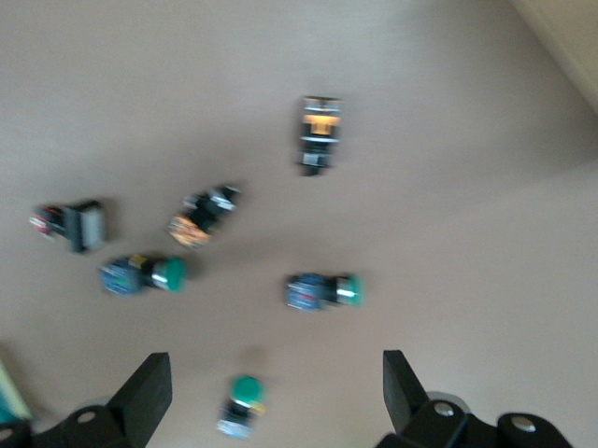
| TCP correction for the green-capped button at 243,401 (centimetres; use signs: + is left and up) | +5.8, -18.7 |
